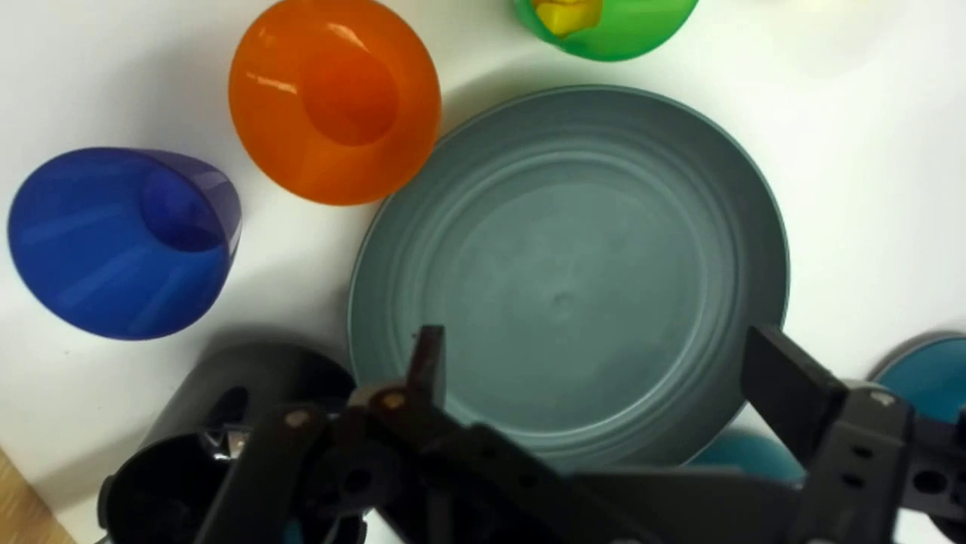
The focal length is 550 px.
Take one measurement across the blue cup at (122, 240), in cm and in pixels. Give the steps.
Real size ≈ 7.7 cm
Opposite edges: (115, 337), (130, 149)
Size in the image = √((130 - 115)² + (337 - 149)²) = 189 px
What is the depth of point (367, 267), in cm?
29.3
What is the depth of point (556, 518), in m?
0.076
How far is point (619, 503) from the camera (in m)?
0.087
